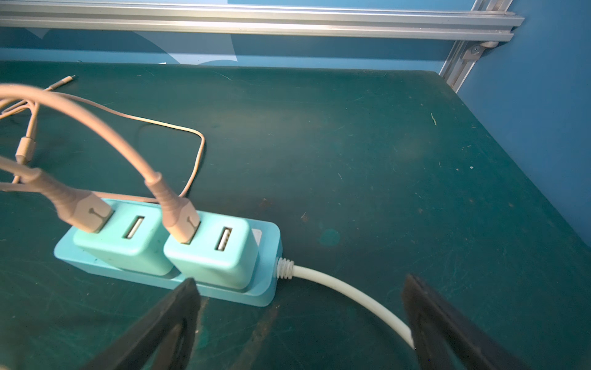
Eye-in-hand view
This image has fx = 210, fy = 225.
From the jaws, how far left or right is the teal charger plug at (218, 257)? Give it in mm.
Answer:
Left by 42 millimetres
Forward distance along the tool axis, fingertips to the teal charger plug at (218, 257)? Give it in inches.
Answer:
~0.7 inches
